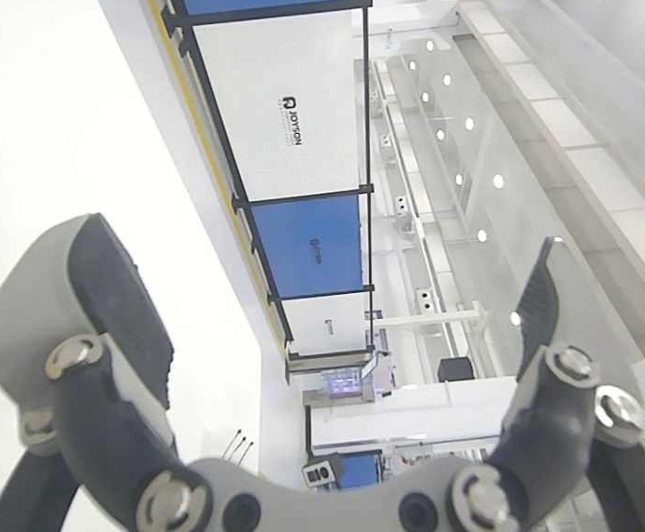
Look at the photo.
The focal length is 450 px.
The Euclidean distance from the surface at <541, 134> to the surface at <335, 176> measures two hundred sixty-nine centimetres.
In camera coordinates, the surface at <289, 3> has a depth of one hundred seventy centimetres.
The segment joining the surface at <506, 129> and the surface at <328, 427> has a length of three hundred sixty-three centimetres.
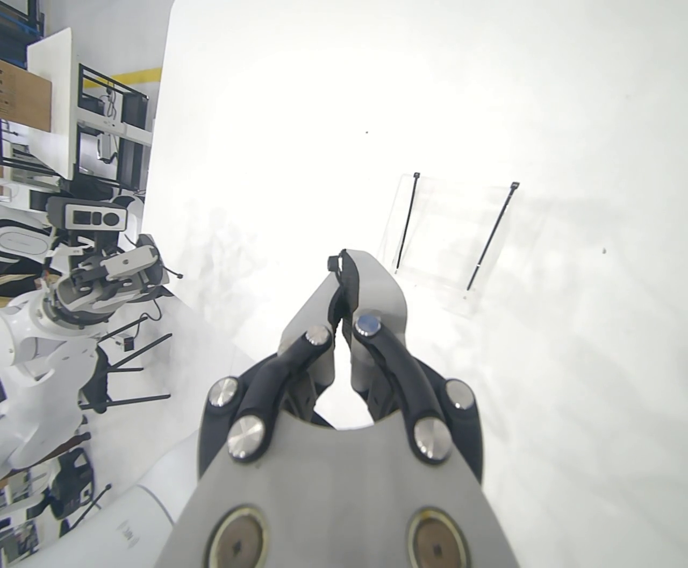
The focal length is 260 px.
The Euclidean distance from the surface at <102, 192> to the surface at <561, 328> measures two hundred eighty centimetres.
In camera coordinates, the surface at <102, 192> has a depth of one hundred eighty-nine centimetres.
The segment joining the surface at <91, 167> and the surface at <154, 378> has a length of one hundred ninety-eight centimetres.
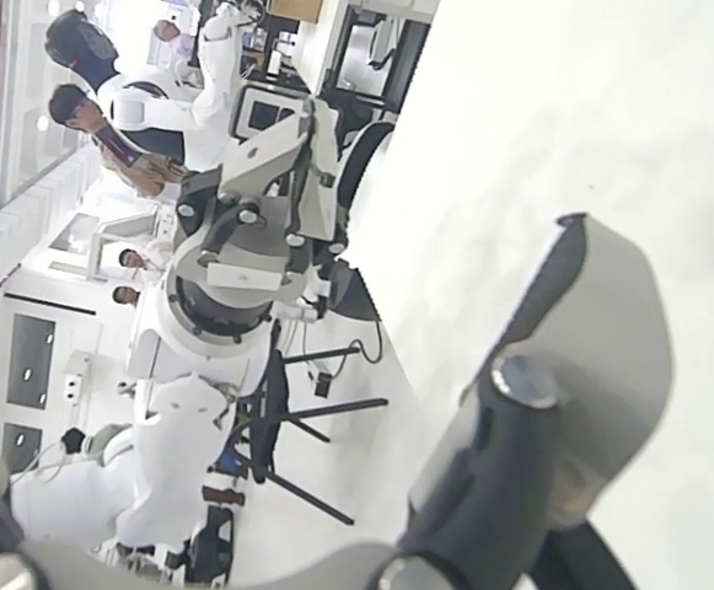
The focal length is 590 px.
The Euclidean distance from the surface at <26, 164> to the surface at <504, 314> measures six hundred twenty-four centimetres.
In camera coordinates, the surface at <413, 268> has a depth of fifty-one centimetres.
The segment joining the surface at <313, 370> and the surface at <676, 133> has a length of three hundred twenty-three centimetres.
